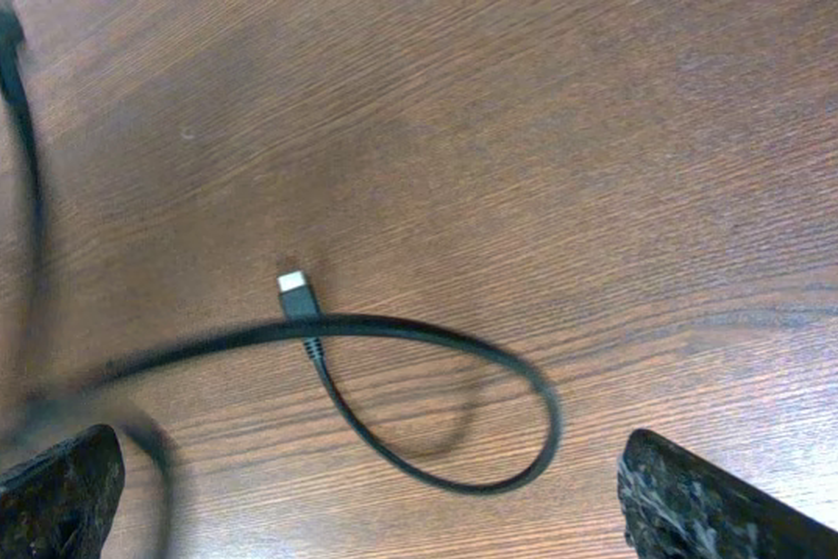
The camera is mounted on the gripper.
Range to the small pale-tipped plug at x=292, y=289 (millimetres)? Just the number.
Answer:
311
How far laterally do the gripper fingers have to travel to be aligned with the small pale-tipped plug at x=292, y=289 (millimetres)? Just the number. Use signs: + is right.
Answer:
-50
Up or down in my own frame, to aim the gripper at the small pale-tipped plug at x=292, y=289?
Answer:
down
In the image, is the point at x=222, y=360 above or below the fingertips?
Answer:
above
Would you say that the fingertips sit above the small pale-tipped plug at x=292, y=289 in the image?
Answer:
no
